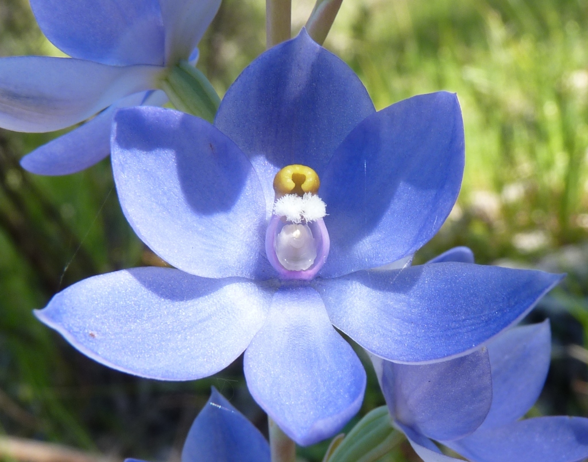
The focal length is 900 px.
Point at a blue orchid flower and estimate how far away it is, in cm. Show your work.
Position in the image: (287, 256)
Edges: (40, 312), (559, 277)
Size in pixels = √((559 − 40)² + (312 − 277)²) = 520 px
Physical size ≈ 3.5 cm
Depth = focal length × physical size ÷ size in pixels = 900 × 3.5 ÷ 520 = 6.1 cm
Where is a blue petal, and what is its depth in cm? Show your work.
Position in the image: (431, 307)
Edges: (331, 316), (560, 278)
Size in pixels = √((560 − 331)² + (316 − 278)²) = 232 px
Physical size ≈ 1.5 cm
Depth = focal length × physical size ÷ size in pixels = 900 × 1.5 ÷ 232 = 5.8 cm
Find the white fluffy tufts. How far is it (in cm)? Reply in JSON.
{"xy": [300, 208], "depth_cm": 6.2}
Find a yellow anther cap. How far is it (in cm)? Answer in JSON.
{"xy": [296, 180], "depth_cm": 6.1}
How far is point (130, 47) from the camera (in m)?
0.064
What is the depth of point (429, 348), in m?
0.056
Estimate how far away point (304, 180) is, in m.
0.061
